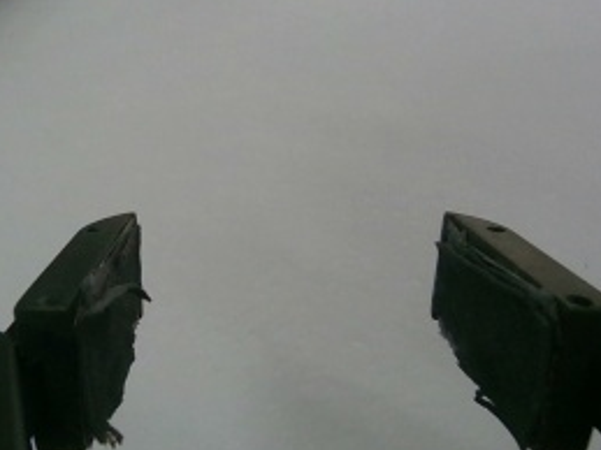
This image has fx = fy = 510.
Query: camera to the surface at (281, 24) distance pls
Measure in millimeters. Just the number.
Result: 269
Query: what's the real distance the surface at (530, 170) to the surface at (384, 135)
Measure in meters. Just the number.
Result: 0.057
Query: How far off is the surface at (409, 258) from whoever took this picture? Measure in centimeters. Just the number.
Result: 18.9
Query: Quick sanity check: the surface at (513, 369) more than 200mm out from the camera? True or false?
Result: False.
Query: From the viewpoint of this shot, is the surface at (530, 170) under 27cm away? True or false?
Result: True.
